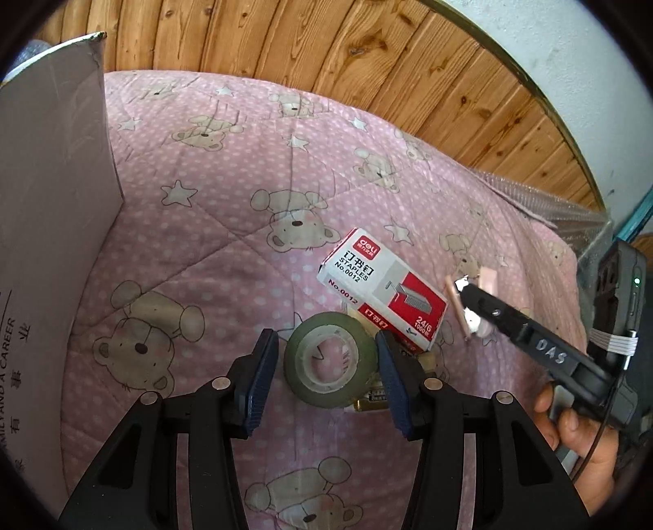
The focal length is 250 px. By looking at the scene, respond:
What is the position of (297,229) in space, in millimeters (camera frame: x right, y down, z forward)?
(-17, -28, 171)

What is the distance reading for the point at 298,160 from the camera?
211 mm

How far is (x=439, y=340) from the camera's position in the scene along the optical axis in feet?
0.560

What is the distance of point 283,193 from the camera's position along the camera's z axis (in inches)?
7.23

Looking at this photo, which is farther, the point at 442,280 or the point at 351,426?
the point at 442,280

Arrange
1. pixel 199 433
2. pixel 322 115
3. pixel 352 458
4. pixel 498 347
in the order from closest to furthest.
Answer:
1. pixel 199 433
2. pixel 352 458
3. pixel 498 347
4. pixel 322 115

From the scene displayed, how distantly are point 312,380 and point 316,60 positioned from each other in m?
0.376

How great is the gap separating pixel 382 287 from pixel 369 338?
0.026 meters

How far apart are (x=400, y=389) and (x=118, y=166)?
0.238 meters

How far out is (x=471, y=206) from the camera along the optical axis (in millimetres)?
310

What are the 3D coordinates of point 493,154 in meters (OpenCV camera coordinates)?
(0.318, -0.216, 0.354)

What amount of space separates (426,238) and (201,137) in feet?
0.755

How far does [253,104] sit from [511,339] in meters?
0.328

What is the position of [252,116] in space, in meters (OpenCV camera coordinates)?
(-0.076, -0.165, 0.226)

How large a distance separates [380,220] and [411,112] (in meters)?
0.249

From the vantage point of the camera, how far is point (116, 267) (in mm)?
111

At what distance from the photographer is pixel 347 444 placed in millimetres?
113

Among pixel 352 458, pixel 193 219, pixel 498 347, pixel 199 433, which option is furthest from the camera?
pixel 498 347

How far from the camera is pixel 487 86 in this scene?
0.247 metres

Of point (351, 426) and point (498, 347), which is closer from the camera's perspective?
point (351, 426)

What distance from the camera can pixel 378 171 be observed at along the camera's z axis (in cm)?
25.2

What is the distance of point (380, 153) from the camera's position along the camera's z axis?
274 millimetres
